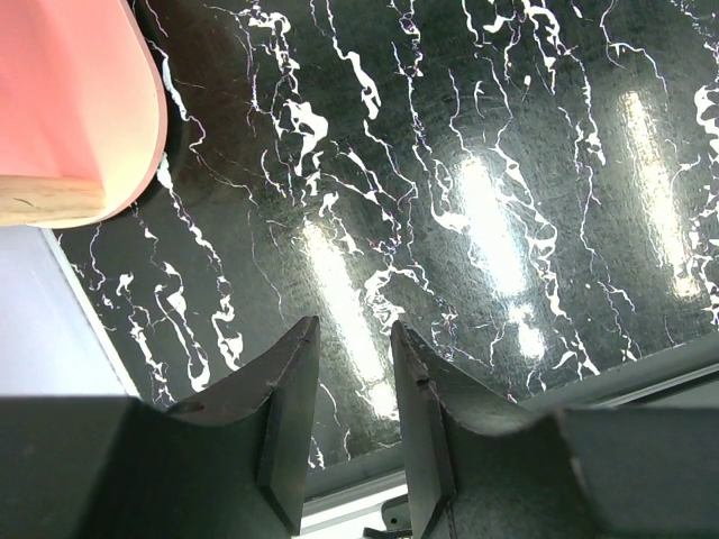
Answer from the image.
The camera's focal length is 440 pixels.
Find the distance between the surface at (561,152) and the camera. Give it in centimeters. 34.8 centimeters
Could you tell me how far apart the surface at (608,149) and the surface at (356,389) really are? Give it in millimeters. 289 millimeters
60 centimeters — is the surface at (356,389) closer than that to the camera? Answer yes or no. Yes
